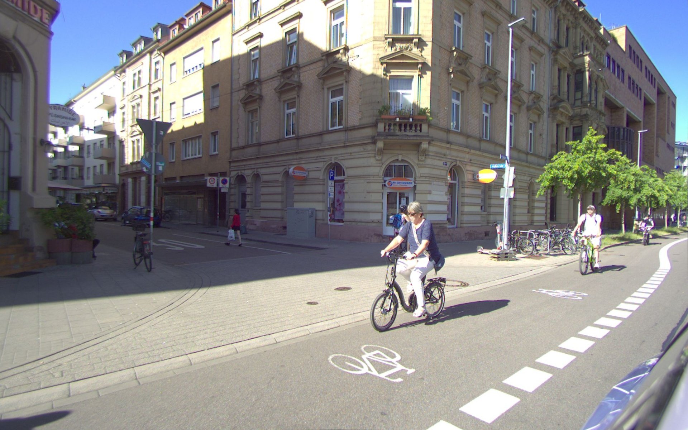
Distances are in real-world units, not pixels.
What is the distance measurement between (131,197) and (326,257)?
103ft

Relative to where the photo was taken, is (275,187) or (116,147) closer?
(275,187)

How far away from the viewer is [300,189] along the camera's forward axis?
1939 centimetres

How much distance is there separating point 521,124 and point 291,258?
1812 centimetres

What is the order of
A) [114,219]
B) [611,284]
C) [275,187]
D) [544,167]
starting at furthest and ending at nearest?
[114,219] → [544,167] → [275,187] → [611,284]

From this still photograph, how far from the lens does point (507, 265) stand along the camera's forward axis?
10453mm

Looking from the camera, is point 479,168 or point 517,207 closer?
point 479,168

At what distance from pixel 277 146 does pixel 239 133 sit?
4.18 m

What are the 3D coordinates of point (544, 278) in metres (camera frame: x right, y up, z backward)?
(4.93, -1.57, -8.56)

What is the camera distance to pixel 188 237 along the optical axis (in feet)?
58.8

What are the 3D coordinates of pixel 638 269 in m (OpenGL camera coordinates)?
(8.54, -1.61, -10.16)

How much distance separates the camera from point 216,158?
25111 millimetres

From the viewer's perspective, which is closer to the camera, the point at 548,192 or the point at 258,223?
the point at 258,223

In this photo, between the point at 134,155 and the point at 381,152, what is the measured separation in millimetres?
29490

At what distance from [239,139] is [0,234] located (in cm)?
1596

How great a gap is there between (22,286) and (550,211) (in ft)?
90.3

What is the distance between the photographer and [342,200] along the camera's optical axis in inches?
710

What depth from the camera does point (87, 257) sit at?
361 inches

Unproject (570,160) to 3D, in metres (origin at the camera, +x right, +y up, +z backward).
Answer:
(12.37, 2.60, -19.06)

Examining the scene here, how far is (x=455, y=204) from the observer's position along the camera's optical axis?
18.6m

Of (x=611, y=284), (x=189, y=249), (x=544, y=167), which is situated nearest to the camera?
(x=611, y=284)

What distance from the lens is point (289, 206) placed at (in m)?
18.9

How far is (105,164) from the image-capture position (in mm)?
41296
